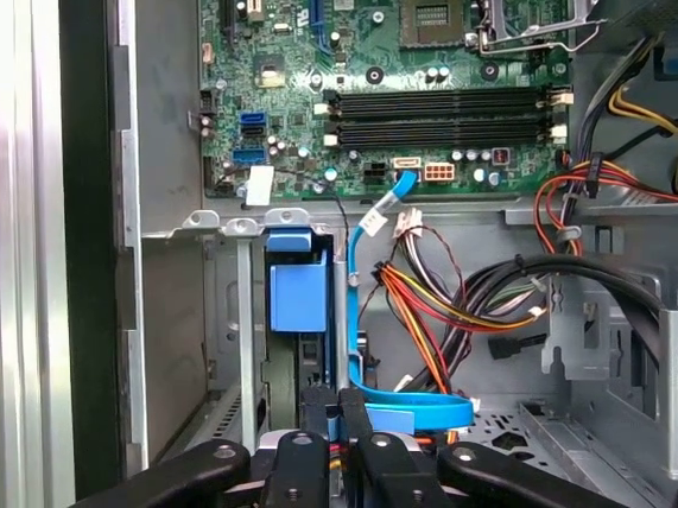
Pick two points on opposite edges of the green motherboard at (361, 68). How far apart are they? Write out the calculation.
Actual size ~ 24.1 cm
Edge pixels: (201, 68), (568, 68)
Size in the image = 568 - 201 = 367 px
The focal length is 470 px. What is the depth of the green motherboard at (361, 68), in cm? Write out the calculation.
Distance from the camera = focal length * actual size / size in the image = 470 * 24.1 / 367 = 30.9 cm
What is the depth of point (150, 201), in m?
0.245
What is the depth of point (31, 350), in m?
0.364
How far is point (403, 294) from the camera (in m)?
0.263
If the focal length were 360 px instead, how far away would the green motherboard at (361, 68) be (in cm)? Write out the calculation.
Distance from the camera = focal length * actual size / size in the image = 360 * 24.1 / 367 = 23.6 cm
